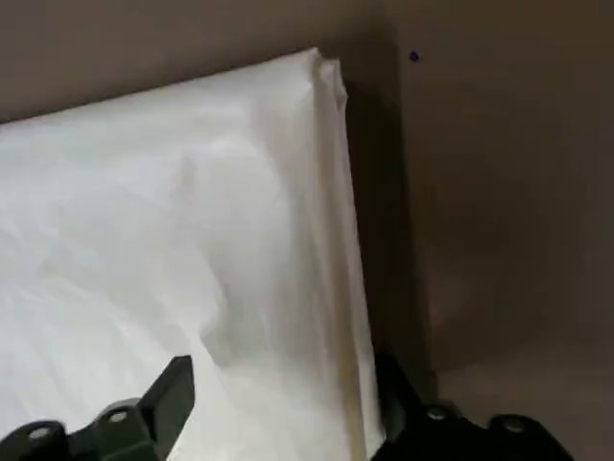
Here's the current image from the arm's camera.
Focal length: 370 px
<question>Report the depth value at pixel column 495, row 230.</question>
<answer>approximately 0.116 m</answer>
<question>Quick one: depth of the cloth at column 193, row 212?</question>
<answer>approximately 0.131 m</answer>
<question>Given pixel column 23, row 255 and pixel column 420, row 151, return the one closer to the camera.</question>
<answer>pixel column 420, row 151</answer>
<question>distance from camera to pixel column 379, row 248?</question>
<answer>approximately 0.129 m</answer>
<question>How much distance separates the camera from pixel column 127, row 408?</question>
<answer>approximately 0.107 m</answer>
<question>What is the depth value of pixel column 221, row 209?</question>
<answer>approximately 0.126 m</answer>
